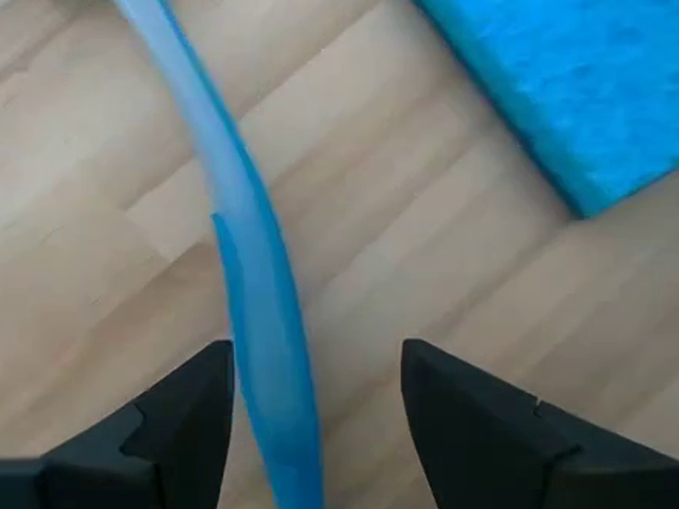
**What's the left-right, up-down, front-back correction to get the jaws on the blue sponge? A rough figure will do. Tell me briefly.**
9 centimeters right, 6 centimeters up and 5 centimeters forward in the hand's frame.

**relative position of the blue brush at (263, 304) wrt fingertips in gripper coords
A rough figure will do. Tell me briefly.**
Roughly 1 centimeter left, 1 centimeter up and 2 centimeters forward.

